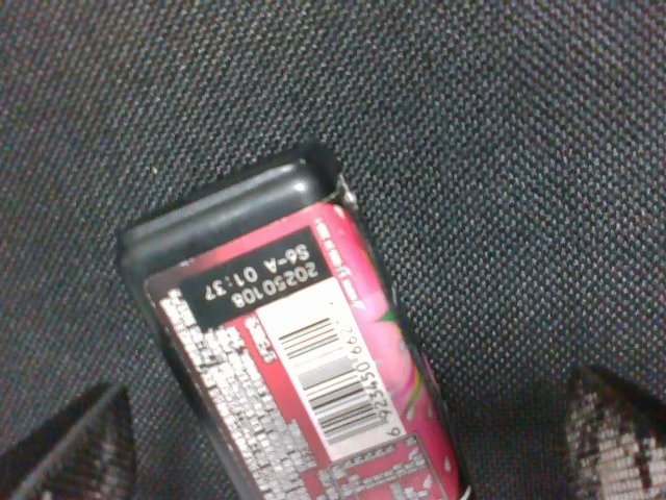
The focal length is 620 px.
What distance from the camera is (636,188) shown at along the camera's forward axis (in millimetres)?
134

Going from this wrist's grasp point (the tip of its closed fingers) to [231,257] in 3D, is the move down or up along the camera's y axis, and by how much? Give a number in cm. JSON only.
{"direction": "up", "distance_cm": 3.0}

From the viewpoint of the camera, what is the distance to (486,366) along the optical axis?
0.152 metres

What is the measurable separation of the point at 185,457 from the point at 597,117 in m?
0.133

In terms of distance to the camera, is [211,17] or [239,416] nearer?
[239,416]

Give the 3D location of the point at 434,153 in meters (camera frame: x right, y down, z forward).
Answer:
(0.023, -0.022, 0.138)

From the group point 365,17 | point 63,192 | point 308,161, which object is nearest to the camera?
point 308,161

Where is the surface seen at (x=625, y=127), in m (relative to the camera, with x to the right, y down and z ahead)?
(0.061, -0.026, 0.131)

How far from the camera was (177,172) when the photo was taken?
0.487 ft

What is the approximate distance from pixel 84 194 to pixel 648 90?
0.420 feet

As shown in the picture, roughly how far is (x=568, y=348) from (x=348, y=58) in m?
0.083

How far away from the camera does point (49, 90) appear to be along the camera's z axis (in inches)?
5.78

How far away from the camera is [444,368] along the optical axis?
0.503 feet

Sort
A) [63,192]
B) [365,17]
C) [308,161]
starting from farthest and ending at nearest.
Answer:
[63,192] → [365,17] → [308,161]

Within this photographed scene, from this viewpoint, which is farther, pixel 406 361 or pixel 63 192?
pixel 63 192

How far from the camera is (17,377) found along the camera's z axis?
172 mm

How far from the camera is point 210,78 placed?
140 mm

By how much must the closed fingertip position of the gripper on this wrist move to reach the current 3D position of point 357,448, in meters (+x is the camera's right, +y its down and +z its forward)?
(0.000, 0.004, -0.006)

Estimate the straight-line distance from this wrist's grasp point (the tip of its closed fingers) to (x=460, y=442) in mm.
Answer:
51

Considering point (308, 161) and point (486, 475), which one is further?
point (486, 475)

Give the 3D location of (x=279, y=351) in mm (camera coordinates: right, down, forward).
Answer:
(-9, 17, 109)

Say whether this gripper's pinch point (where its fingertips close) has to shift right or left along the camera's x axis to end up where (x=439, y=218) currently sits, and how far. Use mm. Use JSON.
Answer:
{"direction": "right", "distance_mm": 20}

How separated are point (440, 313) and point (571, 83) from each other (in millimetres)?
57

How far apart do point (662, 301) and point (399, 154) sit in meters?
0.067

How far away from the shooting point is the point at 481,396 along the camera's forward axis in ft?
0.506

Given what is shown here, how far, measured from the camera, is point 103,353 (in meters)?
0.166

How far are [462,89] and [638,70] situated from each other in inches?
1.36
